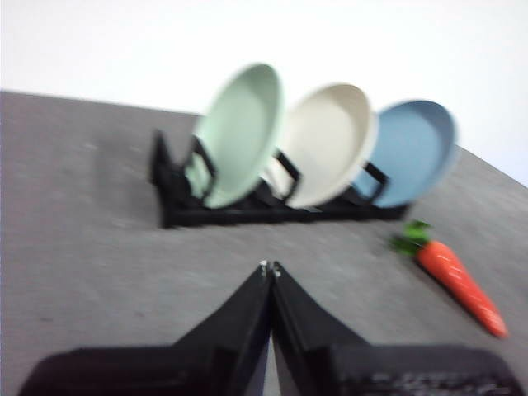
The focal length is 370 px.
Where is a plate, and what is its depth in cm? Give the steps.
Pixel: (415, 148)
Edges: (372, 156), (456, 149)
Size in the image = sqrt((456 - 372)^2 + (156 - 149)^2) = 84 px
Actual size ≈ 13.5 cm
Depth = focal length * actual size / size in the image = 370 * 13.5 / 84 = 59.5 cm
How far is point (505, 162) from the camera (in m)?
1.330
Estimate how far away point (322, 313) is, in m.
0.093
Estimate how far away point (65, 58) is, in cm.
67.0
